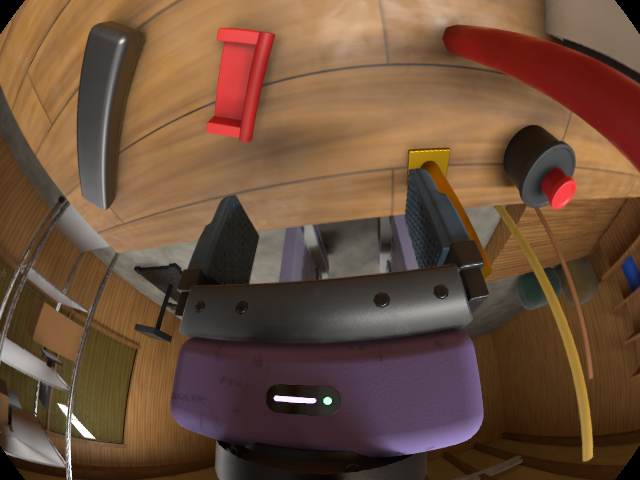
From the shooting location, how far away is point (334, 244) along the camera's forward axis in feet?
5.42

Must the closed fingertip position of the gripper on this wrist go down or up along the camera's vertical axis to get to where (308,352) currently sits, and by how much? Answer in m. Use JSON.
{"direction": "down", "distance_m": 0.050}

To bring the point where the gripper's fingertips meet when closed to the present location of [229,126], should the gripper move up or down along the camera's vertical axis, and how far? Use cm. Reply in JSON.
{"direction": "up", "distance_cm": 9.3}

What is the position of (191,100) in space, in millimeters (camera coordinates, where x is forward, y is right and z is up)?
(193, -143, 155)

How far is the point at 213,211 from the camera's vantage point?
330 mm

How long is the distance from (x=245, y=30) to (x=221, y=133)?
10.7 centimetres

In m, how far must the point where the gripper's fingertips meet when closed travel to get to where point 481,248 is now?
0.14

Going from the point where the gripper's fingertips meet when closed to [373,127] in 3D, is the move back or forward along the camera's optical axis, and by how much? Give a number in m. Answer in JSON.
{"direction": "forward", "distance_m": 0.097}

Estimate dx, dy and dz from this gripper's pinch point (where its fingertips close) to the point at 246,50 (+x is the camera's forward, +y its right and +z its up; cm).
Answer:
(2.2, -7.0, 15.4)

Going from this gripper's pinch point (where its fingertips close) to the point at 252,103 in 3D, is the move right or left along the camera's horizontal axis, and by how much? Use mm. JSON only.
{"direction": "left", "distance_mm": 63}

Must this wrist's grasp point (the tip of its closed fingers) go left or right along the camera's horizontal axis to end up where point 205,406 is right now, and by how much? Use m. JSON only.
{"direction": "left", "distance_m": 0.035}

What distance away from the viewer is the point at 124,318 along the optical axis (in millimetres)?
2249

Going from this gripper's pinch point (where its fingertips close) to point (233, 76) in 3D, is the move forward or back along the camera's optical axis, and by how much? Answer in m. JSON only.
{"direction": "forward", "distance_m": 0.042}

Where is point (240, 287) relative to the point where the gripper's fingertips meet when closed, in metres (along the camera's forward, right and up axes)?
(-0.057, -0.029, -0.036)

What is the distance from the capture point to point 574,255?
4.837 feet

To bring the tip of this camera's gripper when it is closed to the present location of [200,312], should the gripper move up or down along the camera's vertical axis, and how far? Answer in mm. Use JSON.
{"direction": "down", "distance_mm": 45}

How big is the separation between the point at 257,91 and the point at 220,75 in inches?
2.03

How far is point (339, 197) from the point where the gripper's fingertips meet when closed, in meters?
0.18

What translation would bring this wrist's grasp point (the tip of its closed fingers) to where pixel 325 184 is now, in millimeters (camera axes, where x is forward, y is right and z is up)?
(161, 5, 52)

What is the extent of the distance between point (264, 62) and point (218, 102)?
74 millimetres
